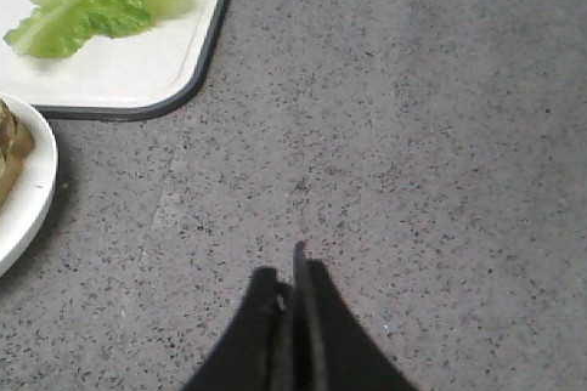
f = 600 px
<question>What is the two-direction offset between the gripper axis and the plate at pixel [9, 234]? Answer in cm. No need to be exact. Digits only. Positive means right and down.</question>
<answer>-16, 10</answer>
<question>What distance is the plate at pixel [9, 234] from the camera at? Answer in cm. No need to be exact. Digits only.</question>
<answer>34</answer>
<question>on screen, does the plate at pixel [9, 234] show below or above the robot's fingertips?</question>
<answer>above</answer>
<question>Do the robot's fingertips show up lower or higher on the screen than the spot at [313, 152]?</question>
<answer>lower</answer>
